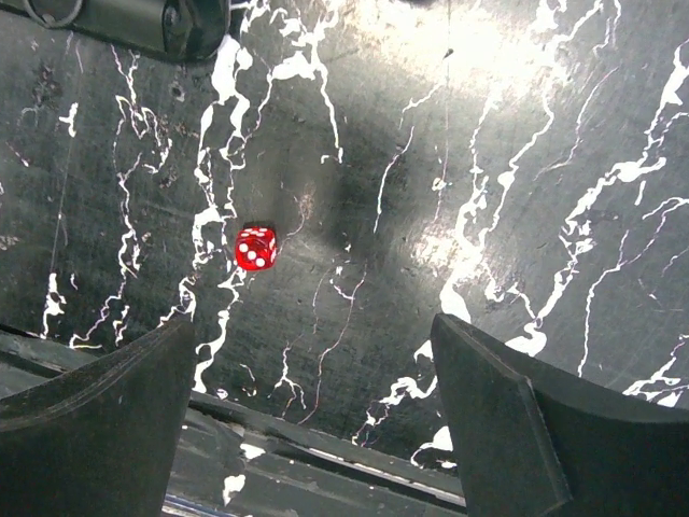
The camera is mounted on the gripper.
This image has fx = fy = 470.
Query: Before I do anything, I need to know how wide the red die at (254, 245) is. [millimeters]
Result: 20 millimeters
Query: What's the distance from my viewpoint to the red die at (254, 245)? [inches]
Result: 9.0 inches
